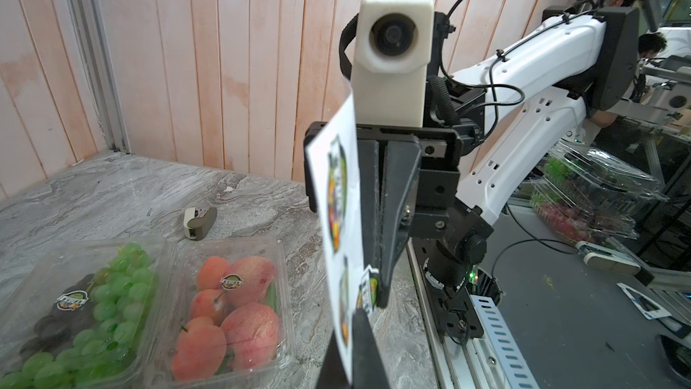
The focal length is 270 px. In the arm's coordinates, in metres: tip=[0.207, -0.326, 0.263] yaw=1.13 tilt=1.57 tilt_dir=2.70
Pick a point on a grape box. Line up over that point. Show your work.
Grape box: pixel (74, 306)
Going straight down, the gripper lands: below the picture
Offset right in the picture ≈ -0.259 m
Offset up in the picture ≈ 0.119 m
Picture right, in the arm's axes = (cos(yaw), sin(yaw)) = (cos(1.13), sin(1.13)) = (0.427, 0.904)
Picture up, in the arm's axes = (-sin(yaw), cos(yaw)) = (-0.904, 0.427)
Move = offset right × picture right + offset up × picture up = -0.259 × (0.427, 0.904) + 0.119 × (-0.904, 0.427) = (-0.218, -0.183) m
New position = tip + move = (0.207, -0.326) + (-0.218, -0.183) = (-0.011, -0.509) m
Length of the move = √((-0.218)² + (-0.183)²) = 0.285 m
Lined up before moving (within 0.02 m)? 0.285 ≥ 0.02, so no
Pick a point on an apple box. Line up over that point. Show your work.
Apple box: pixel (230, 294)
Going straight down, the gripper lands: below the picture
Offset right in the picture ≈ -0.117 m
Offset up in the picture ≈ 0.152 m
Picture right, in the arm's axes = (cos(yaw), sin(yaw)) = (cos(1.13), sin(1.13)) = (0.427, 0.904)
Picture up, in the arm's axes = (-sin(yaw), cos(yaw)) = (-0.904, 0.427)
Move = offset right × picture right + offset up × picture up = -0.117 × (0.427, 0.904) + 0.152 × (-0.904, 0.427) = (-0.187, -0.041) m
New position = tip + move = (0.207, -0.326) + (-0.187, -0.041) = (0.020, -0.367) m
Length of the move = √((-0.187)² + (-0.041)²) = 0.191 m
Lined up before moving (within 0.02 m)? 0.191 ≥ 0.02, so no
